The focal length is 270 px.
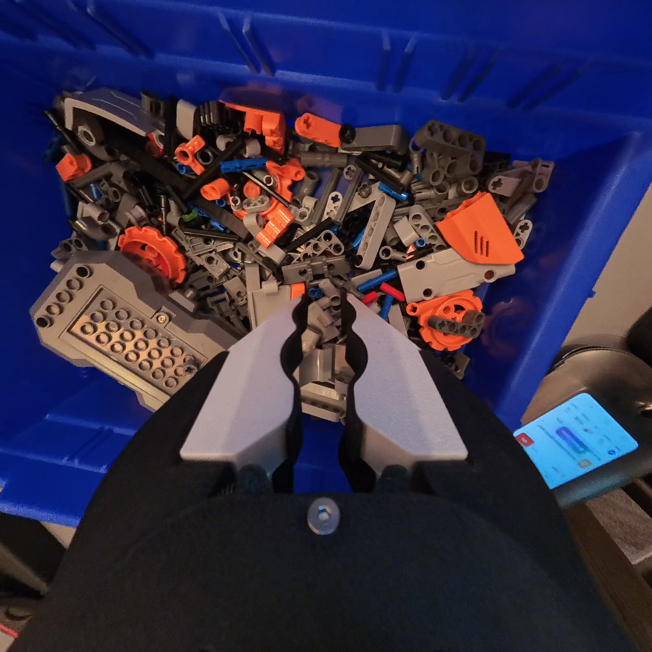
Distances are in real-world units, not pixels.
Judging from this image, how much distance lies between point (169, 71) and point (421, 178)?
11.6cm

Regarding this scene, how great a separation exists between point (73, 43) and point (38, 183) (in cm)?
8.3

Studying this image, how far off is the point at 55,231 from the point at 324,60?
0.582 ft

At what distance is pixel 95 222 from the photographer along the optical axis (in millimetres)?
161

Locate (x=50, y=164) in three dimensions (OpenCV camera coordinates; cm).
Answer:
(-15.3, -9.0, 15.3)

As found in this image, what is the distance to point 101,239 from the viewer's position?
0.535ft

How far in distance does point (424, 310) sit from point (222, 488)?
132 mm

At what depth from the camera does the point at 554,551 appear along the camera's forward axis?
1.89 inches

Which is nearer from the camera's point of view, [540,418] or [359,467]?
[359,467]

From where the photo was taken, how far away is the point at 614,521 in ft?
3.784

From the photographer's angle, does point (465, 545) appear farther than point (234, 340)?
No

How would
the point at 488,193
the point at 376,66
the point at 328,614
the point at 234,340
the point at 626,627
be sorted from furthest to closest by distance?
the point at 626,627, the point at 234,340, the point at 488,193, the point at 376,66, the point at 328,614

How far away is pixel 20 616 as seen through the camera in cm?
28.5

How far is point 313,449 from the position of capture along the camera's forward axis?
182 mm

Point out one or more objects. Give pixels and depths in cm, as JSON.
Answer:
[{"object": "blue bin", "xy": [352, 53], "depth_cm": 8.4}, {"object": "big grey studded block", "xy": [116, 328], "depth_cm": 14.1}]

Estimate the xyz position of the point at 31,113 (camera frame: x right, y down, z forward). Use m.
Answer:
(-0.151, -0.109, 0.140)

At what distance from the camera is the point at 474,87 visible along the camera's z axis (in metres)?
0.090

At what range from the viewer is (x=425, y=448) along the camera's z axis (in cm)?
6.4
